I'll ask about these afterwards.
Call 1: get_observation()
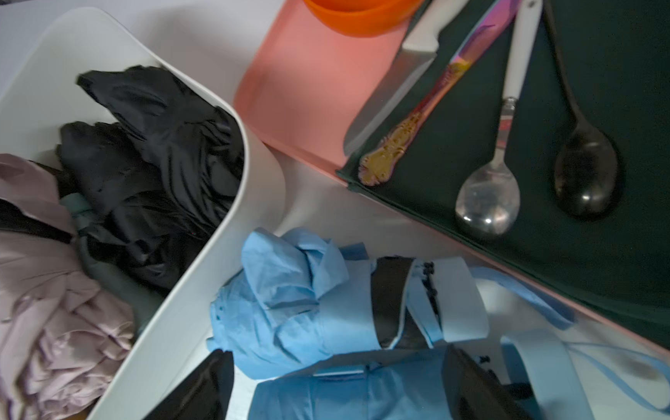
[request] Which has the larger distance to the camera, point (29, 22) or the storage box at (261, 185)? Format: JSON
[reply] {"answer": "point (29, 22)"}
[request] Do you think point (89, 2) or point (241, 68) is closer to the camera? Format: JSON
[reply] {"answer": "point (241, 68)"}
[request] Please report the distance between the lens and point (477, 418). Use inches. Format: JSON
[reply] {"answer_in": 2.8}
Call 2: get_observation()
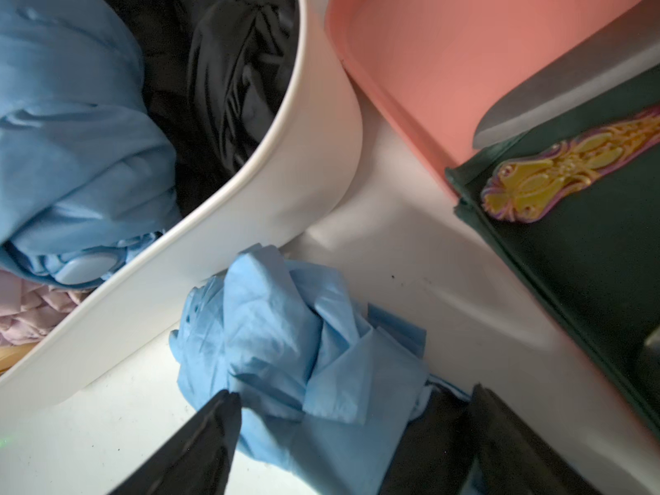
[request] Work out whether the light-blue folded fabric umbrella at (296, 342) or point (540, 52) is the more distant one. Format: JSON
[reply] {"answer": "point (540, 52)"}
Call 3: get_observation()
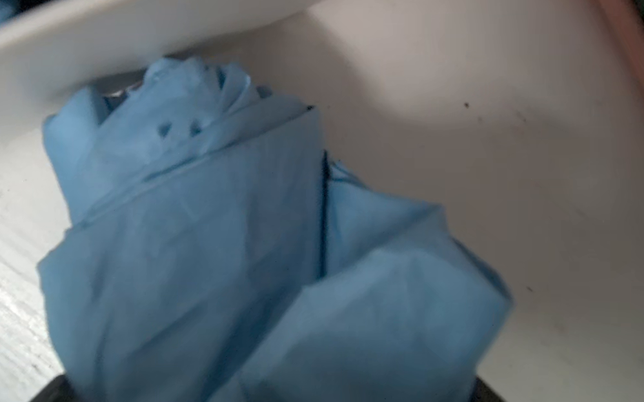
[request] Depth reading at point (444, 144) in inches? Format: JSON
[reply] {"answer_in": 5.5}
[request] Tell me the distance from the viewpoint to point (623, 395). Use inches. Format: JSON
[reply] {"answer_in": 6.3}
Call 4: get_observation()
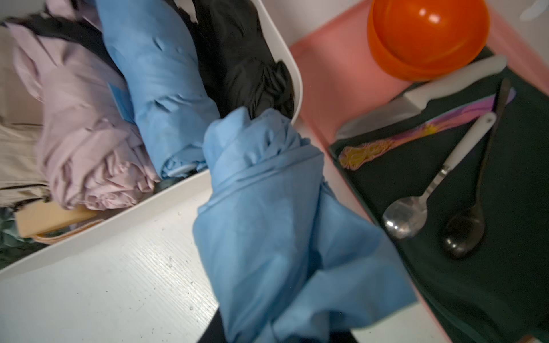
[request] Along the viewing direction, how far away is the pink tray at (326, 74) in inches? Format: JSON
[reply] {"answer_in": 9.6}
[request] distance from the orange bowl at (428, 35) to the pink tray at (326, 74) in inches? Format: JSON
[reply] {"answer_in": 4.4}
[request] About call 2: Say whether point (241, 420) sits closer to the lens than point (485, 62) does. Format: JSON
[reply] {"answer": true}
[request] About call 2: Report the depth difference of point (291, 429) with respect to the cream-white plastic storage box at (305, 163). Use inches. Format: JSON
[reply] {"answer_in": -0.9}
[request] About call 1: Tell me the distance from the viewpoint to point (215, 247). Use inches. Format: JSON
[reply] {"answer_in": 6.0}
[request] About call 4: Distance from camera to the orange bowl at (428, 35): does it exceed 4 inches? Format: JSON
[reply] {"answer": true}
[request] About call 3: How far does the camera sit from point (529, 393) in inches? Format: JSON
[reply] {"answer_in": 6.1}
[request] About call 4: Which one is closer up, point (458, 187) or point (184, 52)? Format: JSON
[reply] {"answer": "point (184, 52)"}
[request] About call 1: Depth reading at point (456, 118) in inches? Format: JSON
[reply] {"answer_in": 7.8}
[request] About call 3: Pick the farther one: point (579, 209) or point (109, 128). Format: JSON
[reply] {"answer": "point (579, 209)"}
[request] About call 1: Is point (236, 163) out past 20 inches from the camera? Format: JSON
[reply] {"answer": false}
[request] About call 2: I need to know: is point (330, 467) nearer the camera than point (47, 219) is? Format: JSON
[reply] {"answer": true}
